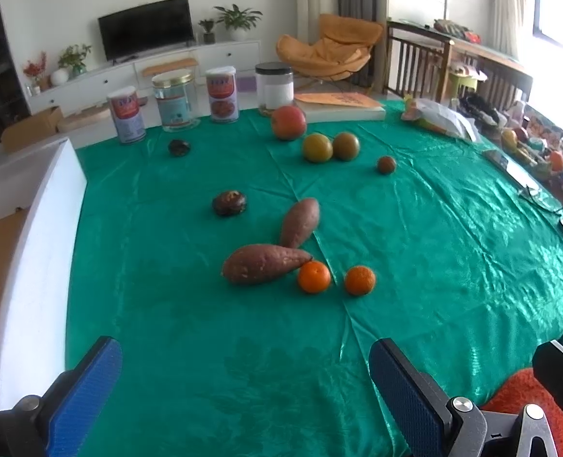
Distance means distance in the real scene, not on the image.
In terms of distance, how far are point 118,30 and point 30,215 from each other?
2778 millimetres

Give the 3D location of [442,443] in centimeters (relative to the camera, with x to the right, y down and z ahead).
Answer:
(4.5, 5.5, 5.5)

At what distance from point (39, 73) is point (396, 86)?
3.249 m

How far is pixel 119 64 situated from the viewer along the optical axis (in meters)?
2.129

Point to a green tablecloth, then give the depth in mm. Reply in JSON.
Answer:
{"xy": [417, 244], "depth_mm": 356}

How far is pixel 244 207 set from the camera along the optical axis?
390 millimetres

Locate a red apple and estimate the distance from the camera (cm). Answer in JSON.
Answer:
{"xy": [288, 121], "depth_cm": 50.9}

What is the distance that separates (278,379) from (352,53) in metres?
2.010

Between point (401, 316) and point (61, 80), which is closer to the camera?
point (401, 316)

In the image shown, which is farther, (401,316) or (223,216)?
(223,216)

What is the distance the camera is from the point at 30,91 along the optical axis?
187.9cm

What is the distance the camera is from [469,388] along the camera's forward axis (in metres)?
0.218

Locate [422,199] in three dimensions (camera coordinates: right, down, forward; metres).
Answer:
(0.220, -0.047, 0.427)

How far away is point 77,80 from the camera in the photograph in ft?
6.613

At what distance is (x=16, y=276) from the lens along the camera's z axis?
18.0cm

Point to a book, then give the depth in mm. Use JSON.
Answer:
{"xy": [340, 100], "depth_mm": 651}

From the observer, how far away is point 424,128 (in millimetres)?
636

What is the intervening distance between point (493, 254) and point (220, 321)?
1.224ft

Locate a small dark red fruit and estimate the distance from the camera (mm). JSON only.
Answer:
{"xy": [386, 165], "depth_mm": 461}

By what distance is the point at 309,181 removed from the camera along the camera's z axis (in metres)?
0.448

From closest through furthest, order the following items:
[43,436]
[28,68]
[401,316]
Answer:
[43,436], [401,316], [28,68]
